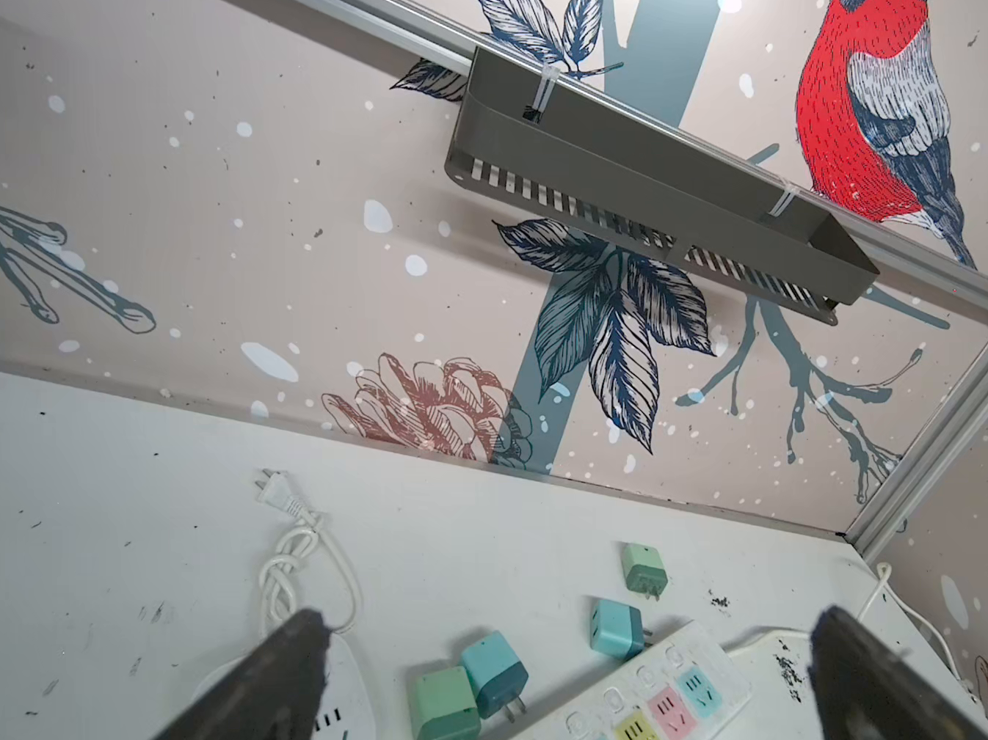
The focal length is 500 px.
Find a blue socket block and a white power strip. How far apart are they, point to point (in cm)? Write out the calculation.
Blue socket block: at (615, 626), depth ~ 46.9 cm
White power strip: at (630, 730), depth ~ 38.8 cm
Offset in the image plane ~ 3.4 cm
Depth offset = 46.9 - 38.8 = 8.1 cm
Total distance = sqrt(offset in the image plane**2 + depth offset**2) = sqrt(3.4**2 + 8.1**2) = 8.8 cm
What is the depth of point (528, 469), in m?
0.693
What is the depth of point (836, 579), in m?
0.715
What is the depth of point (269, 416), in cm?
59.2
